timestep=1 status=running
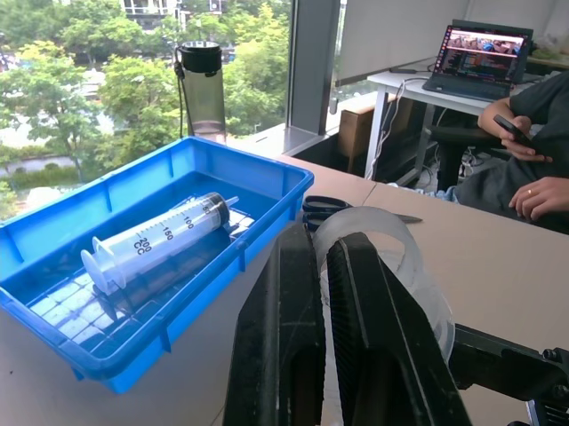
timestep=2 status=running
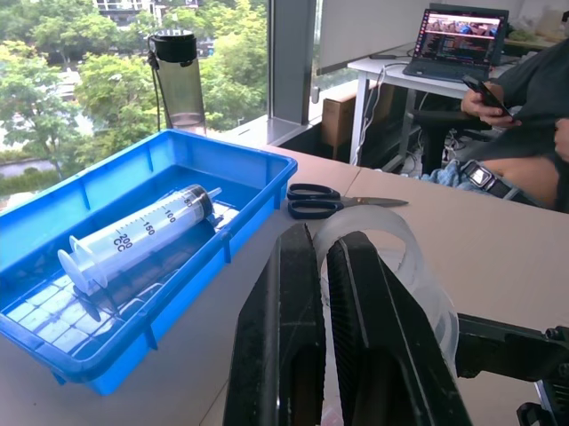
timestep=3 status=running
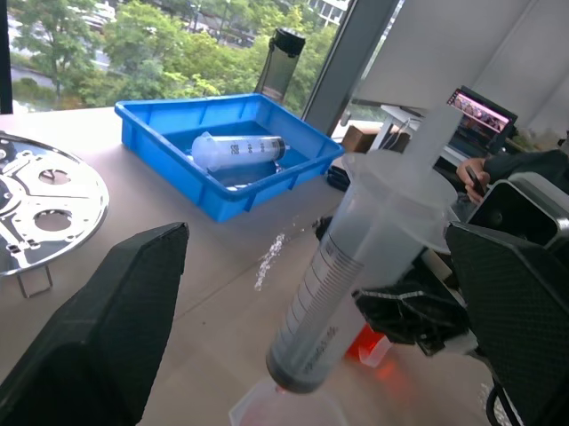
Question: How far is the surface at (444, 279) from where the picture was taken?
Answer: 8.1 inches

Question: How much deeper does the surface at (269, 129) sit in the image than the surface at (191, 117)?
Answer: 5.5 inches

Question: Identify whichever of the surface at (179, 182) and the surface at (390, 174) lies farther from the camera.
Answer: the surface at (179, 182)

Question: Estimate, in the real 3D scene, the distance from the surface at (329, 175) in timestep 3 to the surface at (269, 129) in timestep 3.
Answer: 6.8 inches

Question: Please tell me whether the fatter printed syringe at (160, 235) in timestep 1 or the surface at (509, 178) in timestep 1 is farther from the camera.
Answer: the surface at (509, 178) in timestep 1

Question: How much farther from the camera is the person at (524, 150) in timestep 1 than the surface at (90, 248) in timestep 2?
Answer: 20.8 inches

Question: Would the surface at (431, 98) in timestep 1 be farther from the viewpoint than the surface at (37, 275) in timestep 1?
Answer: yes

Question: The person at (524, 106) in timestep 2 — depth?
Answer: 36.0 inches

